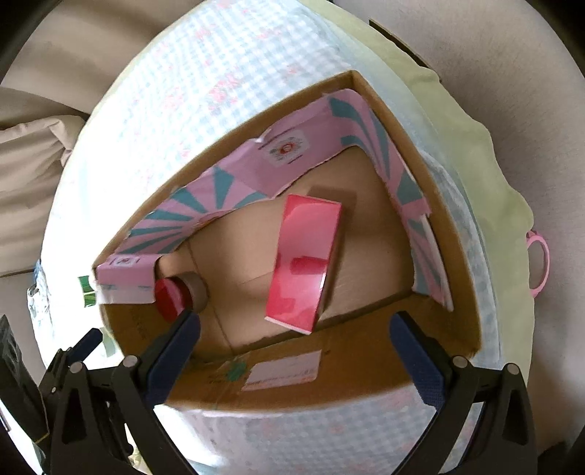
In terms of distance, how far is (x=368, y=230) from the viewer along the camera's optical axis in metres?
0.18

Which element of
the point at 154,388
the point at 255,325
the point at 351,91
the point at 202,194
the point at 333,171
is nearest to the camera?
the point at 154,388

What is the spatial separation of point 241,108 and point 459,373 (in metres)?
0.28

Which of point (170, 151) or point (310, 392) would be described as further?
point (170, 151)

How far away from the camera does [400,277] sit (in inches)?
6.86

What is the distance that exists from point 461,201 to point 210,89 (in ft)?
1.02

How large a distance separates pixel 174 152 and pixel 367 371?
0.31 meters

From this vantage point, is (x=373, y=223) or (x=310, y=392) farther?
(x=373, y=223)

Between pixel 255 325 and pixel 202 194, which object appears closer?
pixel 202 194

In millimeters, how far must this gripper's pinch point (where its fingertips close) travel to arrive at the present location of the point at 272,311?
55

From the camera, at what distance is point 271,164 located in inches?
5.98

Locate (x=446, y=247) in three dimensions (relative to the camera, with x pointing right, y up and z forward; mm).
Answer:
(73, 1, 88)

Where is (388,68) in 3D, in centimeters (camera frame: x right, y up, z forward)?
(9.9, 18.8, 16.0)

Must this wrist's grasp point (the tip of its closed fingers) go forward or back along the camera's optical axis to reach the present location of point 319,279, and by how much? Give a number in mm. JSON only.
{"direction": "forward", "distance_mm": 37}

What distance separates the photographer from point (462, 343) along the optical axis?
8.8 cm

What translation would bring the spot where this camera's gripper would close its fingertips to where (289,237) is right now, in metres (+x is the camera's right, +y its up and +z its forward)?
(-0.003, 0.046, 0.042)

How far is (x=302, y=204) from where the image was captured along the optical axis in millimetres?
166

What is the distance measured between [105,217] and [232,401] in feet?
1.31

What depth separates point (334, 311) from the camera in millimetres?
195

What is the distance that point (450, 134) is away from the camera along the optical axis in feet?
0.52

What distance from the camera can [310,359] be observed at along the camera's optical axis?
0.16m

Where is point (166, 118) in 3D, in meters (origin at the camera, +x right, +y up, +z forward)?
(-0.184, 0.190, 0.247)

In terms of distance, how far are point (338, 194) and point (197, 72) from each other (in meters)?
0.27

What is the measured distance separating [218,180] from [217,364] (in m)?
0.20

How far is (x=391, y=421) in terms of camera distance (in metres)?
0.18

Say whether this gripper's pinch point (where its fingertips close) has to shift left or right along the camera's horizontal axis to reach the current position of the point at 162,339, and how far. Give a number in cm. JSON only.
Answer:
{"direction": "left", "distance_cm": 5.5}

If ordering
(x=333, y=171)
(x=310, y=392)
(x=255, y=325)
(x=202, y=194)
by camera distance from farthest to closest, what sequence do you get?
(x=255, y=325), (x=333, y=171), (x=202, y=194), (x=310, y=392)
